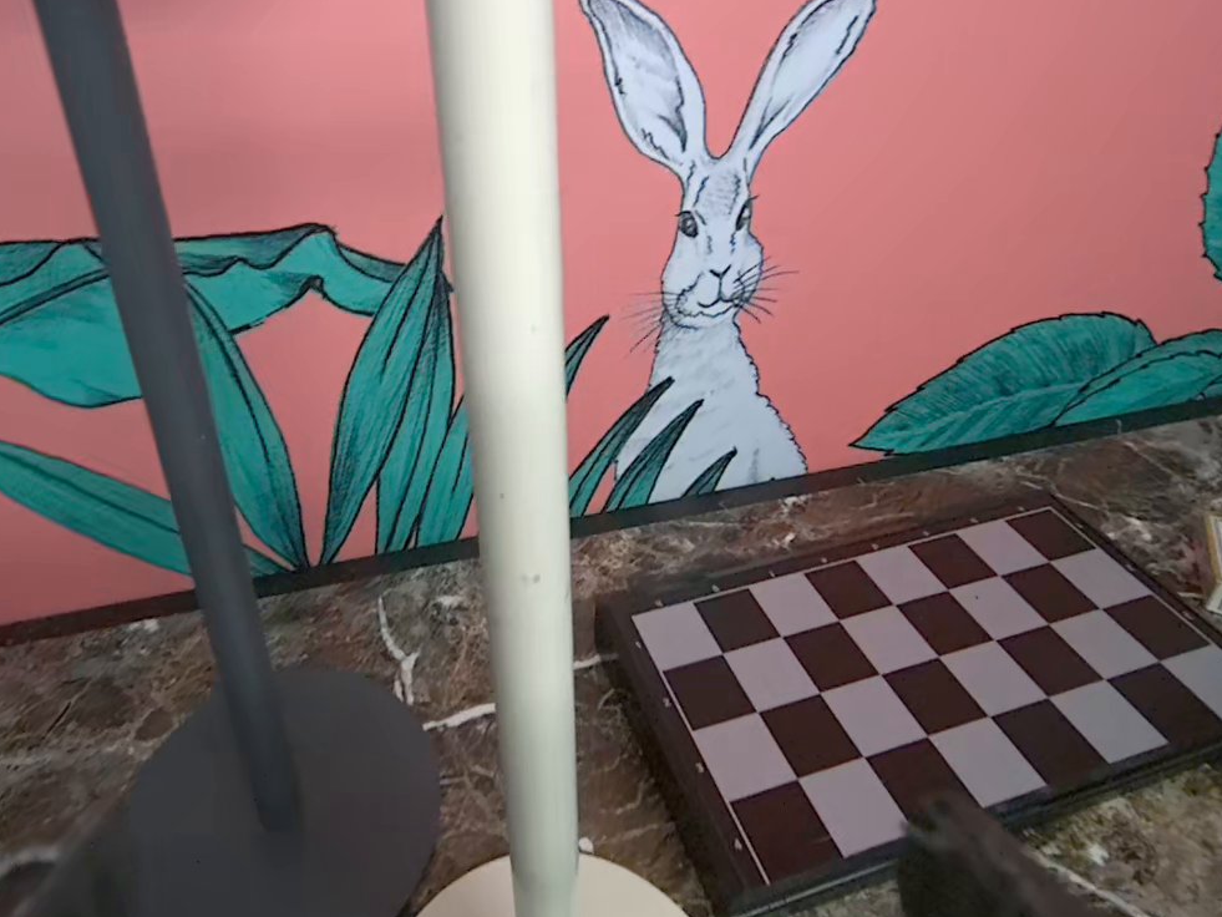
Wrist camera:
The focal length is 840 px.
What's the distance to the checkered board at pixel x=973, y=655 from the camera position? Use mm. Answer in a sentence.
Seen from the camera, the checkered board at pixel x=973, y=655 lies at a depth of 392 mm.

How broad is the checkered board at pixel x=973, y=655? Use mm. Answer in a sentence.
Width-wise, the checkered board at pixel x=973, y=655 comes in at 146 mm.

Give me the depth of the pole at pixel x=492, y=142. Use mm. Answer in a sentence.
Along the camera's viewing axis, the pole at pixel x=492, y=142 is 125 mm out.

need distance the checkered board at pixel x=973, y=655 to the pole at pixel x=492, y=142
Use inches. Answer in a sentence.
Between the checkered board at pixel x=973, y=655 and the pole at pixel x=492, y=142, the distance is 15.0 in.

